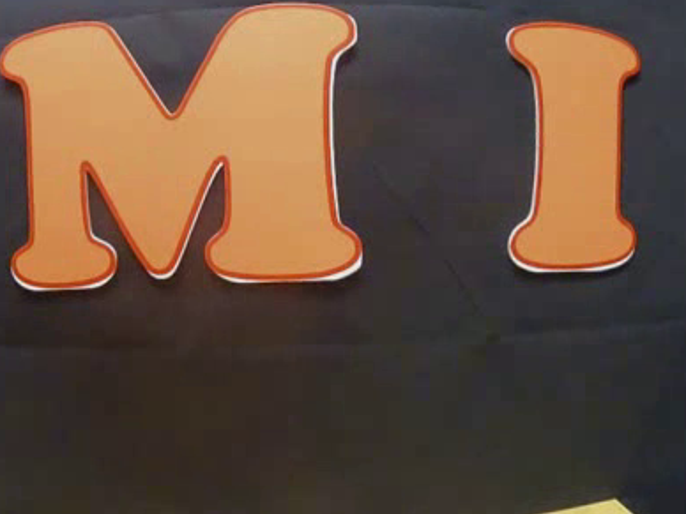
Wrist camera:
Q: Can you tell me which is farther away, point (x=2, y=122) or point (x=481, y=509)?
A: point (x=481, y=509)
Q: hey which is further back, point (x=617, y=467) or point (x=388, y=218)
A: point (x=617, y=467)
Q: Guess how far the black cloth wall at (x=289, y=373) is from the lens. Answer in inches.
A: 22 inches
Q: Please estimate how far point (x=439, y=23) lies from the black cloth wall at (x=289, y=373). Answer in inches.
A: 17 inches
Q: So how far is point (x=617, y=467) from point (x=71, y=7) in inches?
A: 35 inches
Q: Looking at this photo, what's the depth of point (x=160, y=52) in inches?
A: 19 inches
